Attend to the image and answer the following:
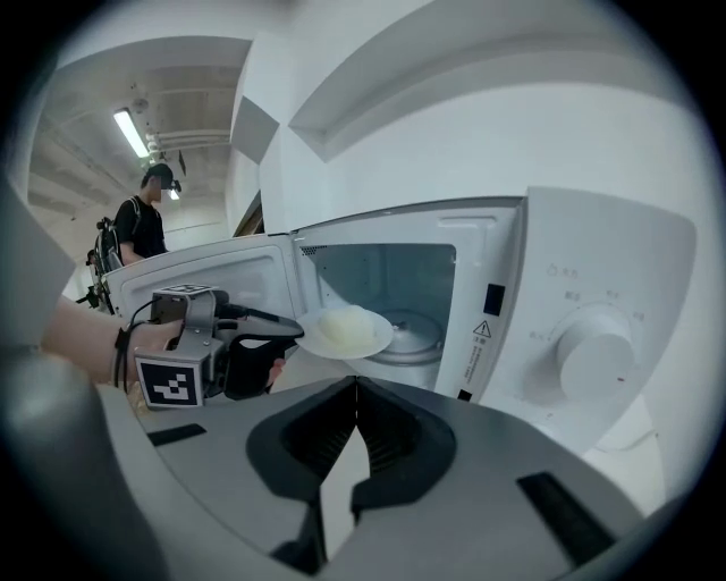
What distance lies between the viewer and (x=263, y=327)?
0.182 m

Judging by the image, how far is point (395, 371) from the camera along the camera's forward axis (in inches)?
9.49

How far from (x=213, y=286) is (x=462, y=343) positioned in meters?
0.353

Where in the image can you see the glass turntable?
[410, 337]

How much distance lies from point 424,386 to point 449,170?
1.408ft

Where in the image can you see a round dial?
(596, 354)

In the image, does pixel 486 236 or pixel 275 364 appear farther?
pixel 275 364

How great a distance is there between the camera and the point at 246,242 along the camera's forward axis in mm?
250

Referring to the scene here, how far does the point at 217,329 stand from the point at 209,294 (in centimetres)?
4.1

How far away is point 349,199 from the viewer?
1.862 ft

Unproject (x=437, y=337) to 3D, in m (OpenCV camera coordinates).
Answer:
(0.136, 0.083, 0.289)

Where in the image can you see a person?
(141, 226)

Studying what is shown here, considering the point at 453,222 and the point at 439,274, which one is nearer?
the point at 453,222

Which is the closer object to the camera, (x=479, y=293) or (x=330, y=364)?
(x=479, y=293)

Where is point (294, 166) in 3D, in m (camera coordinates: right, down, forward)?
(-0.260, -0.483, 0.547)

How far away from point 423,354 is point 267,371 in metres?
0.225

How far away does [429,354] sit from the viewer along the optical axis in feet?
0.828

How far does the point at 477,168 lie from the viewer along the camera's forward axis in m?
0.272

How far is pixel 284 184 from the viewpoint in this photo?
0.545m

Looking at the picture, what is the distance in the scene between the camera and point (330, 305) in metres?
0.405

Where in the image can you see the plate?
(373, 339)
